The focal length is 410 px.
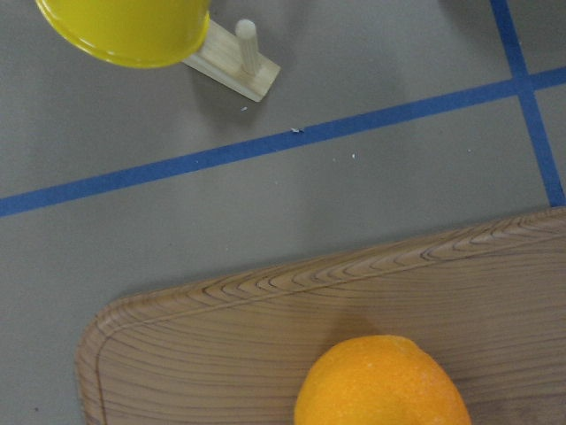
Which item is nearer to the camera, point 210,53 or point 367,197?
point 210,53

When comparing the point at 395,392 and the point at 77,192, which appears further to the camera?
the point at 77,192

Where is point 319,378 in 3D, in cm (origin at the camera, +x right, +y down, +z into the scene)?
(1.6, 7.0, 17.6)

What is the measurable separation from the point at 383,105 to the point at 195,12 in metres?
0.12

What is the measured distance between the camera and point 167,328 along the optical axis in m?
0.21

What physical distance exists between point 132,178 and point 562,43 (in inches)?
10.35

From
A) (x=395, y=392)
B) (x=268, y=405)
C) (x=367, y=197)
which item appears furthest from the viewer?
(x=367, y=197)

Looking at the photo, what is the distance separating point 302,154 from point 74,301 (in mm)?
148

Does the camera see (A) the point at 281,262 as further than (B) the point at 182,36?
Yes

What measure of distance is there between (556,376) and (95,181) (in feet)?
0.88

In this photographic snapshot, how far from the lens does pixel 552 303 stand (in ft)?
0.71

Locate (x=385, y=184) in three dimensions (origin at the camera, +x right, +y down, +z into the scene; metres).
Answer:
(0.058, -0.017, 0.232)

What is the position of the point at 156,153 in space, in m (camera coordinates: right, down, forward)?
(-0.071, -0.034, 0.229)

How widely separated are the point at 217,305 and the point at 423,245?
11.2 centimetres

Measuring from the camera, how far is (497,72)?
240 mm

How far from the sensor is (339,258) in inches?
8.63

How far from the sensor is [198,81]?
9.17 inches

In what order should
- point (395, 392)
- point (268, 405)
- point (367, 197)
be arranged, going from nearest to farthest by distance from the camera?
point (395, 392) < point (268, 405) < point (367, 197)

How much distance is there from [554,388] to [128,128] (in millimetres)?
266

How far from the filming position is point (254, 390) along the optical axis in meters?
0.21

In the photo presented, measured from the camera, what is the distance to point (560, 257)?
0.22 meters

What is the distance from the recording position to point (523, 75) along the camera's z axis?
0.788 ft

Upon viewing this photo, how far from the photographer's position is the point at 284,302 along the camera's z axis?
0.21m
